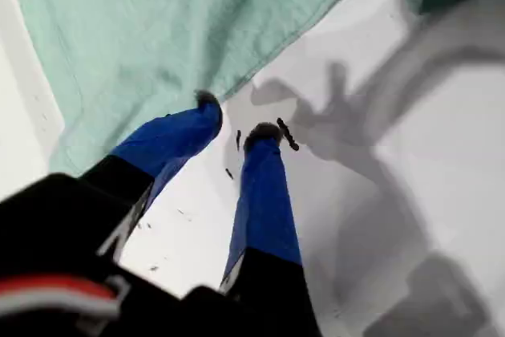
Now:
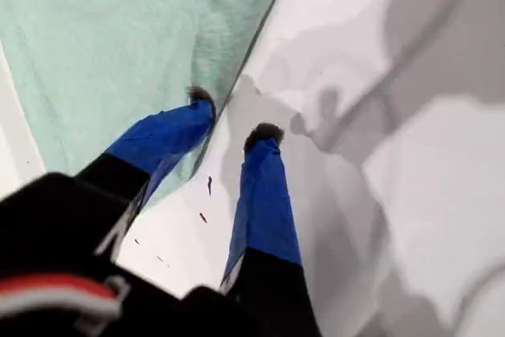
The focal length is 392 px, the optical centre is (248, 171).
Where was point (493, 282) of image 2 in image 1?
out of view
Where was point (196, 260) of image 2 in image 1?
[224, 221]
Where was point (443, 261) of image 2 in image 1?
out of view
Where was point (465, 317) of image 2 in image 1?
out of view
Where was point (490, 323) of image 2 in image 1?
out of view
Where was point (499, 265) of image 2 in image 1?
out of view
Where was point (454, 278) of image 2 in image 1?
out of view
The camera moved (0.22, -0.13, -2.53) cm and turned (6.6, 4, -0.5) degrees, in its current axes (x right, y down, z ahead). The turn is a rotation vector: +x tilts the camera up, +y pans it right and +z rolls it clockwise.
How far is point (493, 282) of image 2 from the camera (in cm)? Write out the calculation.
In image 1: out of view, so can't triangulate
Depth by eye ~ 15.3 cm
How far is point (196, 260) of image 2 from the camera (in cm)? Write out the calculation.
In image 1: (224, 221)
Lens distortion: small
Without the rotation = (224, 221) rotated by (-6.6, -4, 0.5) degrees = (195, 268)
Disparity in y = 268 - 260 = 8 px, too small to triangulate
Depth by eye ~ 23.7 cm
